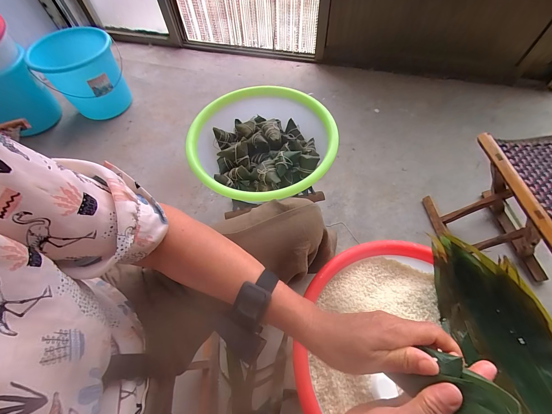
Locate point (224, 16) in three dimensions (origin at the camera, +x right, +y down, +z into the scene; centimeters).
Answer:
(-29.6, -110.1, 143.4)

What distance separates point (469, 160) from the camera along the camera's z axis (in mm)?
1043

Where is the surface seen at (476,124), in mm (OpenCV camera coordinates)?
(941, -386, 1167)

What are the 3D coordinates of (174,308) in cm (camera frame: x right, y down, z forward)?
(-14.2, 14.2, 34.9)

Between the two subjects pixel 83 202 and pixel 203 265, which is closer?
pixel 83 202

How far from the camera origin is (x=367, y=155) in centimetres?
108.5

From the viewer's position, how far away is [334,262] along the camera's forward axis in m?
0.46

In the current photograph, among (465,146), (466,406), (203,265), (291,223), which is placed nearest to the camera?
(466,406)

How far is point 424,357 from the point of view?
0.741 ft

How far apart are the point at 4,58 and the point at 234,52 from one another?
106.3 centimetres

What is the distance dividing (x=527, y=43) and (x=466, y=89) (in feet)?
1.04

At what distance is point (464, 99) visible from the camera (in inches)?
49.62

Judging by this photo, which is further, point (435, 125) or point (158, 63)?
point (158, 63)

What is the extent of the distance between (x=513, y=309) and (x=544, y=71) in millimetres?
1627

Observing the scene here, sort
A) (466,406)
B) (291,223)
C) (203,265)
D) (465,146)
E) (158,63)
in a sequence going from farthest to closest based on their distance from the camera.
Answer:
(158,63), (465,146), (291,223), (203,265), (466,406)

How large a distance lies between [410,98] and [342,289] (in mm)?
1243

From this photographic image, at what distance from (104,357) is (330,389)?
31.8 centimetres

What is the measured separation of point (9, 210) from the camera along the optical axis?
0.583ft

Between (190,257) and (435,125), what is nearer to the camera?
(190,257)

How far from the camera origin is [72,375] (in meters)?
0.21

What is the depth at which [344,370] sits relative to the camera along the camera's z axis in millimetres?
243

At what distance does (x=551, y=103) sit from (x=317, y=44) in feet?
4.18

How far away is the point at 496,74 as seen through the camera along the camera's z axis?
53.17 inches
